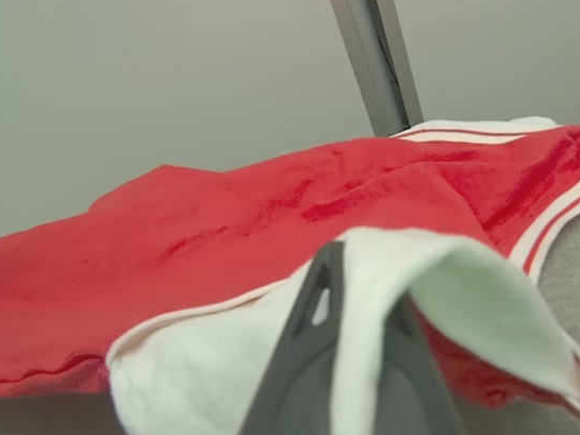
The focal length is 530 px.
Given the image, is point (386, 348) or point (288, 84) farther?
point (288, 84)

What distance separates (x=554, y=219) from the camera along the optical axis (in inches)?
8.86

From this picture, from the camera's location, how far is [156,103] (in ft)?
2.281

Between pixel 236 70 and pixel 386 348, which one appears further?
pixel 236 70

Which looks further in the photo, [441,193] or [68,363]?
[441,193]

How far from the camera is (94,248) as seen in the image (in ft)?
1.019

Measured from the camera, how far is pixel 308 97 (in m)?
0.629

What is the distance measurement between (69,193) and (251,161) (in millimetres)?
318

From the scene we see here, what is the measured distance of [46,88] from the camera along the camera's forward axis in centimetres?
73.3

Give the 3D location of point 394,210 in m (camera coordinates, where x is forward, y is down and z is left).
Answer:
(0.256, -0.004, -0.052)

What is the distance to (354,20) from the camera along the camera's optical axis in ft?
1.844

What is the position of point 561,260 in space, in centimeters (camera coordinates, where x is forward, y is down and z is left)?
(21.0, 1.8, -11.7)

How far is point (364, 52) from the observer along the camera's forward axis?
0.579m

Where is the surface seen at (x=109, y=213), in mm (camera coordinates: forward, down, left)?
(327, -2, 107)

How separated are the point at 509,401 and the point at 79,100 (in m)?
0.699

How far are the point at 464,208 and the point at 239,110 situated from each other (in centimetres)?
46.9

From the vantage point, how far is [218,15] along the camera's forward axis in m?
0.601

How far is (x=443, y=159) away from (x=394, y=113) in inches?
13.43

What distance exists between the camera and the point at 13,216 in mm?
910

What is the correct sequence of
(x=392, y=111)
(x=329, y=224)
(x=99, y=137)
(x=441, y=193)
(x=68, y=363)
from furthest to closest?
(x=99, y=137) → (x=392, y=111) → (x=329, y=224) → (x=441, y=193) → (x=68, y=363)

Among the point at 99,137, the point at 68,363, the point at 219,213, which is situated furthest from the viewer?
the point at 99,137

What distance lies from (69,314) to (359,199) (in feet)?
0.521

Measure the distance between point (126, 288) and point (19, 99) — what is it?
0.583 metres
